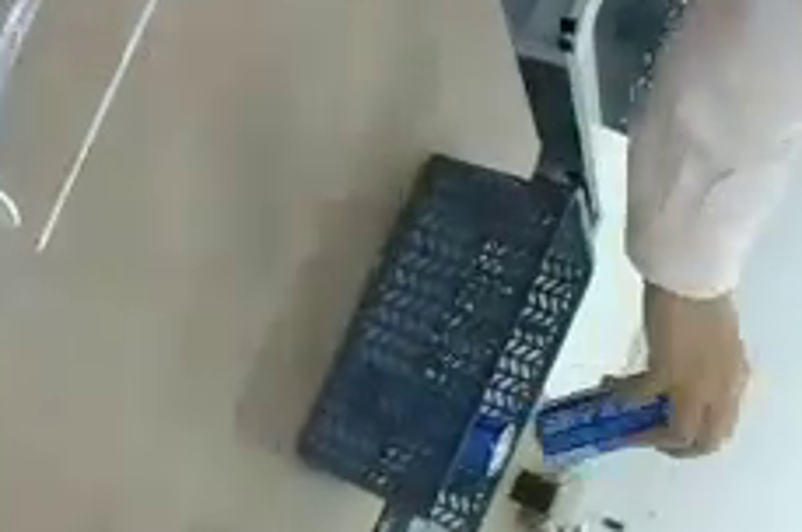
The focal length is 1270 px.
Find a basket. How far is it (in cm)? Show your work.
Location: (467, 306)
Edge pixels: (384, 497), (523, 180)
Size in pixels = sqrt((523 - 384)**2 + (497 - 180)**2) = 346 px
Physical size ~ 27.0 cm
Depth = focal length * physical size / size in pixels = 1270 * 27.0 / 346 = 99.1 cm
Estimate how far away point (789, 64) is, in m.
0.762
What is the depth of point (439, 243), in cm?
99.4
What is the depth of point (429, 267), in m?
0.994
